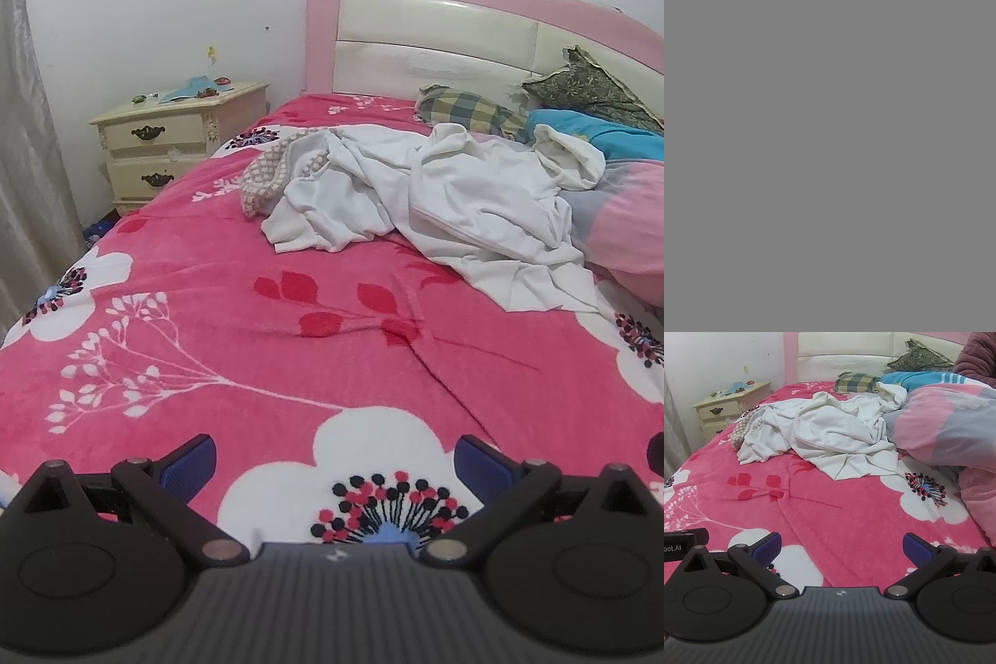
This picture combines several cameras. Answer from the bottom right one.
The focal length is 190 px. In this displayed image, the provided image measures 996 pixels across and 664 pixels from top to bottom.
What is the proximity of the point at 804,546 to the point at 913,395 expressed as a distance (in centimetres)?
42.8

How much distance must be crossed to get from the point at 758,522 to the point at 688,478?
1.125 feet

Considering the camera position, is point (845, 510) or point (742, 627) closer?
point (742, 627)

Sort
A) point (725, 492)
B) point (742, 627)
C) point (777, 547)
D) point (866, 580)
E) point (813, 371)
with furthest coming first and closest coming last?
point (813, 371) → point (725, 492) → point (866, 580) → point (777, 547) → point (742, 627)

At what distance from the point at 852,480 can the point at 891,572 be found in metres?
0.230

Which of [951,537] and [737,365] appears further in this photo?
[737,365]

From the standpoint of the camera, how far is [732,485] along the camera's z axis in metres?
0.455

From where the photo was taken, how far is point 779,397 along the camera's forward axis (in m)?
0.957

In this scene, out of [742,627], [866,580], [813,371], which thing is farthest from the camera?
[813,371]

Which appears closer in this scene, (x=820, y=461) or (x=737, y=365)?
(x=820, y=461)

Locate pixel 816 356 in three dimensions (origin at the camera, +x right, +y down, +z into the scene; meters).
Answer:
(-0.102, -0.919, 1.001)

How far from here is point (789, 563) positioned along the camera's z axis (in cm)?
29.0

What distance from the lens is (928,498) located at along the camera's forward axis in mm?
365

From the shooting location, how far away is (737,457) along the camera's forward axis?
21.36 inches

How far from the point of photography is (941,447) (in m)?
0.311

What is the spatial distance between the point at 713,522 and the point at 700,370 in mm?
1494

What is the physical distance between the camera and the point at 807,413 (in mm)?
505

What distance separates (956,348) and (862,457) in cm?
106.7

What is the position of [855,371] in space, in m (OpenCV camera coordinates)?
(0.148, -0.790, 0.998)

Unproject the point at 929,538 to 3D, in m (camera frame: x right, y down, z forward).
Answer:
(0.175, 0.074, 0.300)

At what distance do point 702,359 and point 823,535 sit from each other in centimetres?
168.9

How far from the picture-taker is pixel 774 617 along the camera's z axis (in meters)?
0.045

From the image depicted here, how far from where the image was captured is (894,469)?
44.5 centimetres
